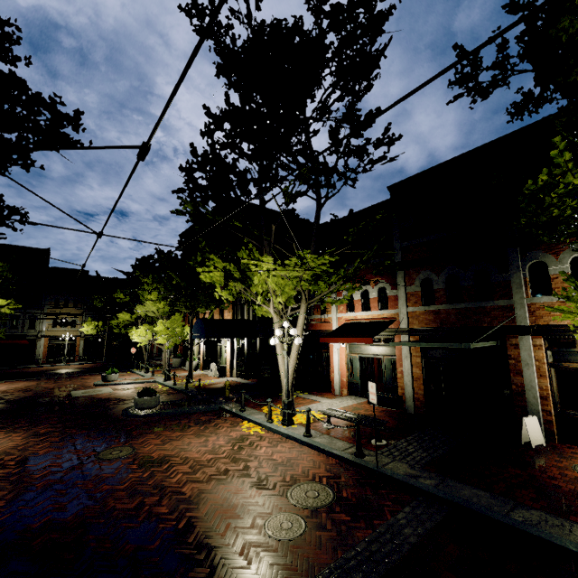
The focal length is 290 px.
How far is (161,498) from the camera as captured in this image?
609cm

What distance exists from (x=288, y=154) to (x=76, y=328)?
40690 mm

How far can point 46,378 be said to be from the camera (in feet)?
76.8

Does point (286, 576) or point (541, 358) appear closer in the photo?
point (286, 576)

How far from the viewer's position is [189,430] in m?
10.4

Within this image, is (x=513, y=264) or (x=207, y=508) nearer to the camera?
(x=207, y=508)

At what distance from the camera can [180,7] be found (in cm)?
1107

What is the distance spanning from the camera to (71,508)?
229 inches

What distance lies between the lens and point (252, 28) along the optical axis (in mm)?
9867

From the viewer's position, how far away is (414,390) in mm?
11805

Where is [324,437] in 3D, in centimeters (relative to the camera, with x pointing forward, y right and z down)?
(907, 112, 466)

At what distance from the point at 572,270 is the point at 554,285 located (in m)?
0.62

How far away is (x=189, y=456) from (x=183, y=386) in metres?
10.7

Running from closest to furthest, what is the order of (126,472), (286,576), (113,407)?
(286,576)
(126,472)
(113,407)

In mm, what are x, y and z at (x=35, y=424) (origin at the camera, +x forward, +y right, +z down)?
(11312, -9916, 5320)

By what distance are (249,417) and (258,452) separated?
9.72ft

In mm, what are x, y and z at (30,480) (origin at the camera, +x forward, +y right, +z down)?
(6938, -6211, 4607)

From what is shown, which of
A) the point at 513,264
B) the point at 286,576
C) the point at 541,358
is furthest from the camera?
the point at 513,264

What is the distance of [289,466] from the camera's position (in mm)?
7477

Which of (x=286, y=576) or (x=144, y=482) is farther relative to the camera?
(x=144, y=482)

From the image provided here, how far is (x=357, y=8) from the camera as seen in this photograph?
32.9ft

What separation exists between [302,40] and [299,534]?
1459cm

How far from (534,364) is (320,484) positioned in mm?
7491
